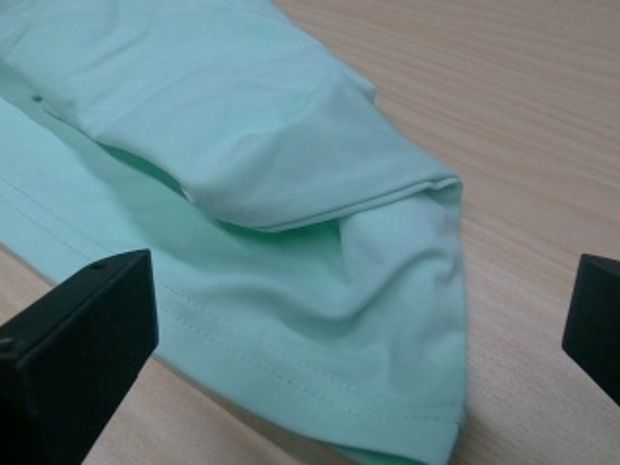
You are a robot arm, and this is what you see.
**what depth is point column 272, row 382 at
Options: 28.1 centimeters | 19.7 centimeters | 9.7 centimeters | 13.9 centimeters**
9.7 centimeters

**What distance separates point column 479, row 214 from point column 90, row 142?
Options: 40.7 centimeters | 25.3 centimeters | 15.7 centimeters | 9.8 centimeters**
15.7 centimeters

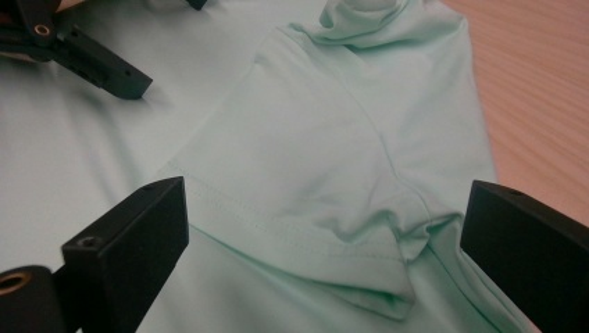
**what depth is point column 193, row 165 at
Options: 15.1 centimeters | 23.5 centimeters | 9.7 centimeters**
15.1 centimeters

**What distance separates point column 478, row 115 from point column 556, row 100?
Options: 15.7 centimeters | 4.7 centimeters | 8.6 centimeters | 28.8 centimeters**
4.7 centimeters

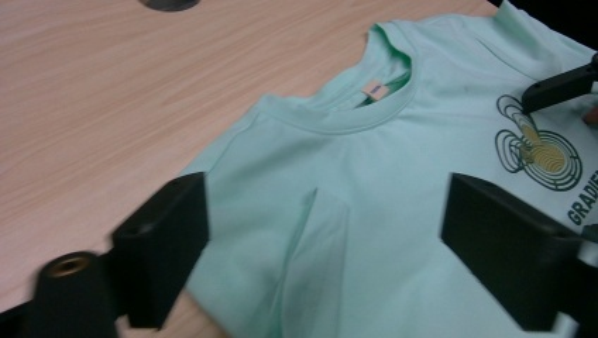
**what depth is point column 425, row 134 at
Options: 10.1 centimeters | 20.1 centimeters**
20.1 centimeters

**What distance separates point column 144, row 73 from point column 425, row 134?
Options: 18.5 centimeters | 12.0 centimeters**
18.5 centimeters

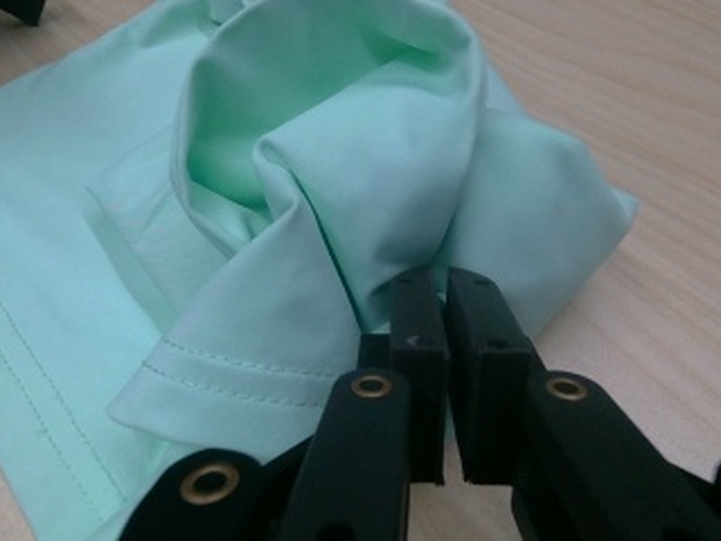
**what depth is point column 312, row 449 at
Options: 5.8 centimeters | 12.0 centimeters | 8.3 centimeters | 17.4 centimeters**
5.8 centimeters

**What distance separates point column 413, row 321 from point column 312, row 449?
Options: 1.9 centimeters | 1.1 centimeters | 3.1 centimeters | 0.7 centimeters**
3.1 centimeters

